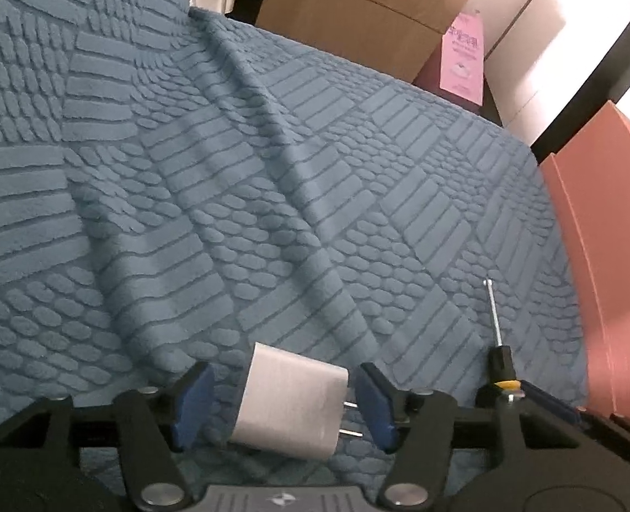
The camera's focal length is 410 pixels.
depth at point 215,109 (cm) = 26
distance camera to point 404,209 (cm) = 27
straight-line distance point 215,109 to point 523,371 (cm) = 26
